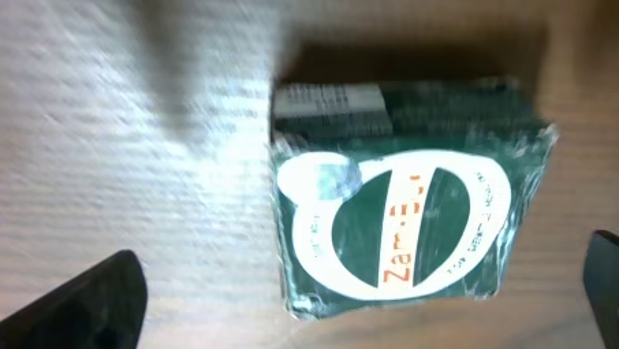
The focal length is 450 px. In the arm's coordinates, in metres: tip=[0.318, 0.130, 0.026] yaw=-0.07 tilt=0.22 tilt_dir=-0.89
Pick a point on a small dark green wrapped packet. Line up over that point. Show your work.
Small dark green wrapped packet: at (413, 203)
Going straight down, the gripper lands at: (342, 229)
Gap right in the picture ≈ 0.017 m
Gap up in the picture ≈ 0.006 m
Picture right, in the arm's axes = (cos(yaw), sin(yaw)) = (cos(-0.07), sin(-0.07)) = (0.998, -0.070)
Picture up, in the arm's axes = (-sin(yaw), cos(yaw)) = (0.070, 0.998)
Move = gap right × picture right + gap up × picture up = 0.017 × (0.998, -0.070) + 0.006 × (0.070, 0.998) = (0.017, 0.005) m
Goal = tip + move = (0.318, 0.130) + (0.017, 0.005) = (0.335, 0.135) m
Distance to move = √(0.017² + 0.005²) = 0.018 m
Already lined up (within 0.02 m)? 0.018 < 0.02, so yes
